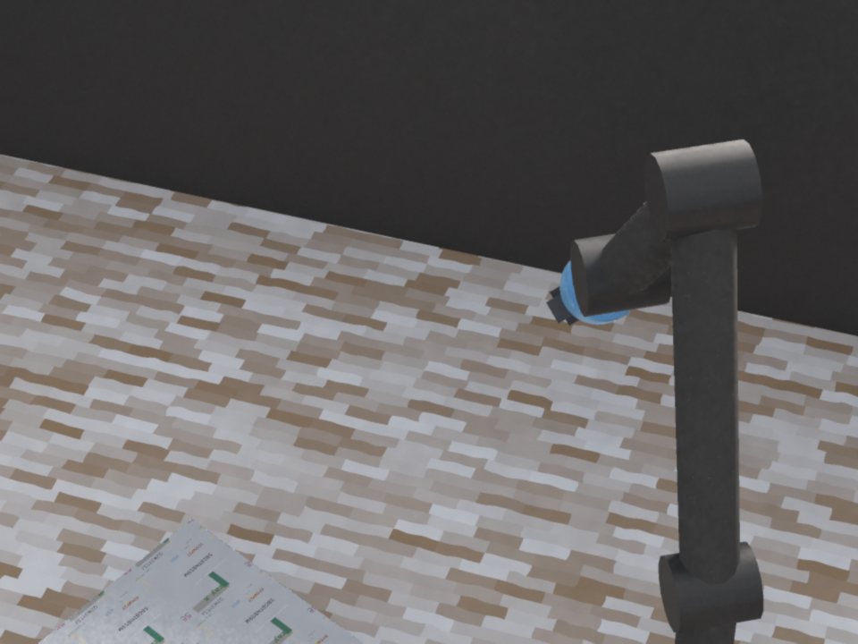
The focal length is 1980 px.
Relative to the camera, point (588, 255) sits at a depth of 4.7 ft.
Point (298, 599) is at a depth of 5.1 ft.
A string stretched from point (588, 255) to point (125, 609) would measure 1.5 ft.
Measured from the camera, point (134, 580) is 5.2 ft away.
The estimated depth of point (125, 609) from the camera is 5.1 ft.
